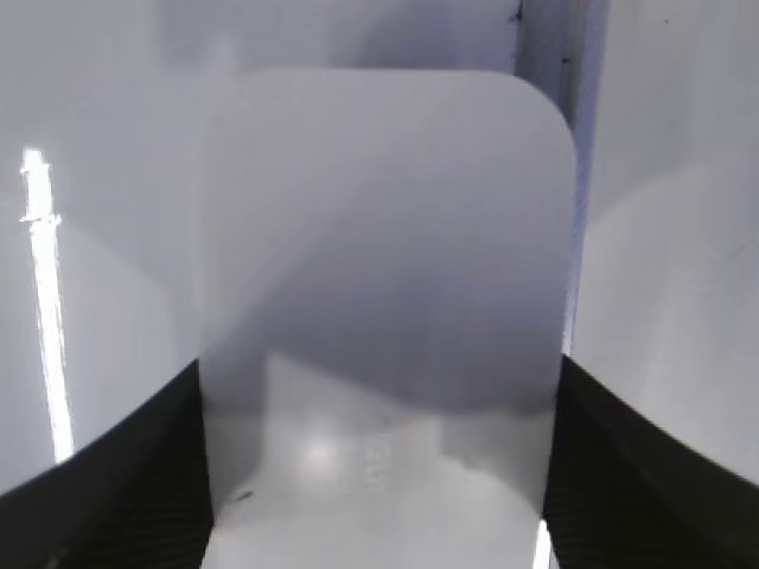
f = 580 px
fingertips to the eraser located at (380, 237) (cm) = 3.9
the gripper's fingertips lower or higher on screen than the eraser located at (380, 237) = lower
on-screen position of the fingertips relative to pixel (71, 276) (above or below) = below
